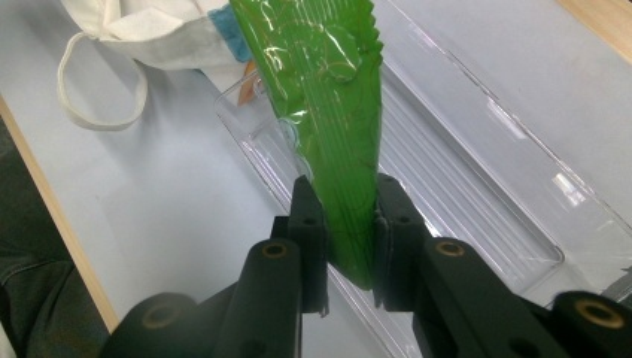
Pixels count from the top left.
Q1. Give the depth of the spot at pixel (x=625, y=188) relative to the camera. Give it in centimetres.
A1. 26.4 cm

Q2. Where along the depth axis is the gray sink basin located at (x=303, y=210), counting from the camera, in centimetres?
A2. No gray sink basin visible

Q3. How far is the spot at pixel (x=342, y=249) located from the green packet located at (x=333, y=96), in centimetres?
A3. 4.2 cm

